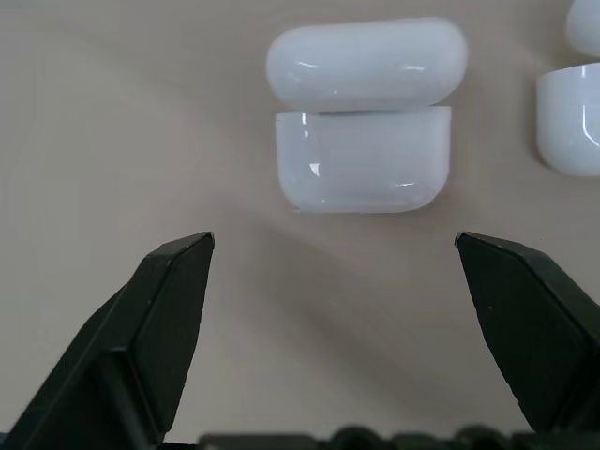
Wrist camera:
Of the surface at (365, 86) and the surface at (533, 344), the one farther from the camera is the surface at (365, 86).
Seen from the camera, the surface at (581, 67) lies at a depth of 0.095 m.
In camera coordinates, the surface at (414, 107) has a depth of 0.096 m.
